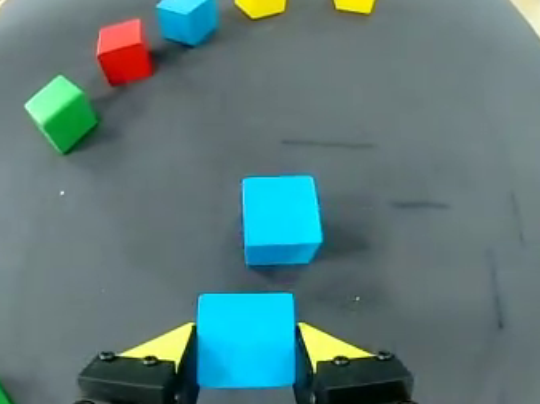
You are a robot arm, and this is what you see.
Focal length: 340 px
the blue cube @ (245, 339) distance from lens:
9.4 cm.
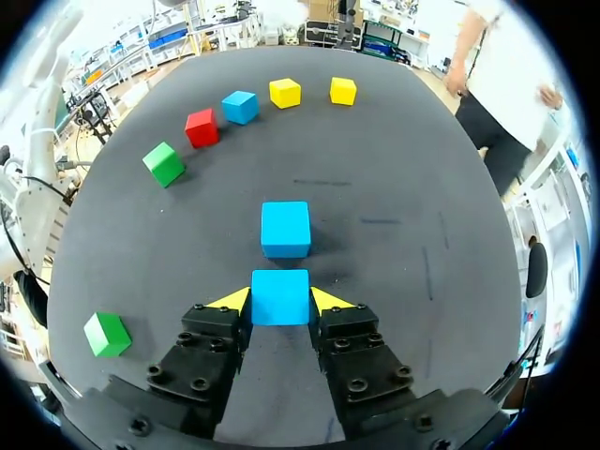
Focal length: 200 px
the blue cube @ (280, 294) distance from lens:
9.7 cm.
